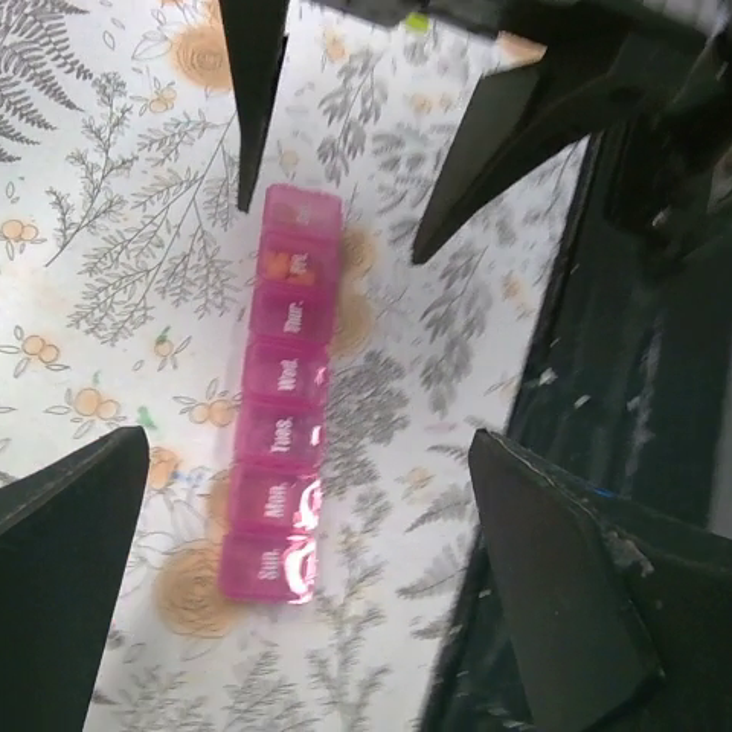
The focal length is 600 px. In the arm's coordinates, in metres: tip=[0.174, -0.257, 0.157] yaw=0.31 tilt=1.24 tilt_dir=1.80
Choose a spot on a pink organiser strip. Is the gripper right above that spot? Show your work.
Pink organiser strip: at (281, 441)
Where the gripper would land: (246, 503)
Gap right in the image ≈ 0.014 m
Gap up in the image ≈ 0.027 m
Image right, in the arm's axes = (cos(yaw), sin(yaw)) = (cos(0.31), sin(0.31)) = (0.952, 0.305)
Image up, in the arm's axes = (-sin(yaw), cos(yaw)) = (-0.305, 0.952)
Move = gap right · image right + gap up · image up = 0.014 · (0.952, 0.305) + 0.027 · (-0.305, 0.952) = (0.005, 0.030) m
Target = tip + move = (0.174, -0.257) + (0.005, 0.030) = (0.179, -0.227) m
Distance to move = √(0.005² + 0.030²) = 0.030 m
Lined up (within 0.02 m)? 0.030 ≥ 0.02, so no
